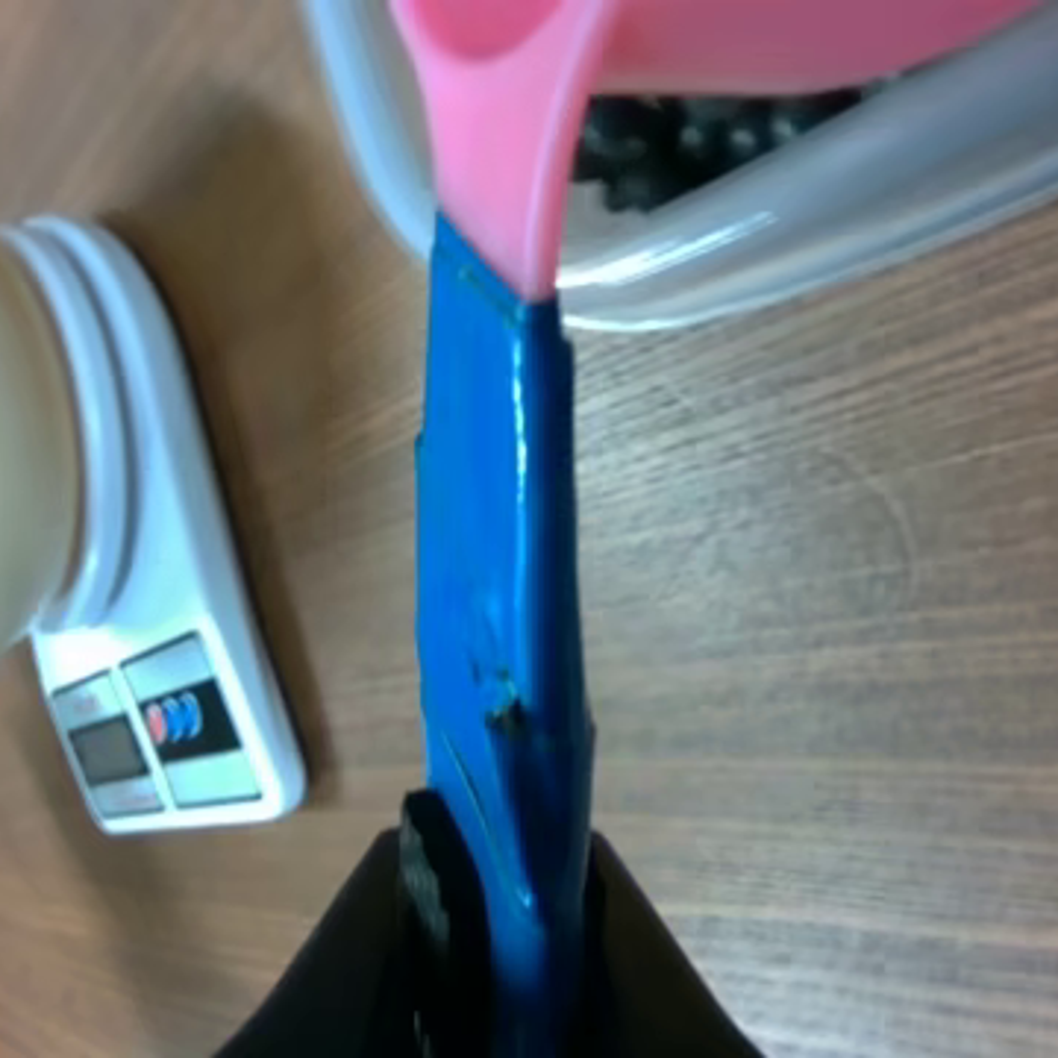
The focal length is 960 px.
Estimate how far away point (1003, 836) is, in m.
0.15
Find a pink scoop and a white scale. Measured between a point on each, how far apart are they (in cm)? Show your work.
Pink scoop: pixel (512, 57), depth ~ 6.6 cm
White scale: pixel (160, 680), depth ~ 31.1 cm
Difference across the image ~ 13.9 cm
Depth difference = 31.1 - 6.6 = 24.5 cm
Total distance = sqrt(difference across the image**2 + depth difference**2) = sqrt(13.9**2 + 24.5**2) = 28.2 cm
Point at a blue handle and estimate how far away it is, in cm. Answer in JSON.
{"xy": [498, 586], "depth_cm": 7.0}
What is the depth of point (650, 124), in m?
0.12
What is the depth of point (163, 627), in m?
0.30
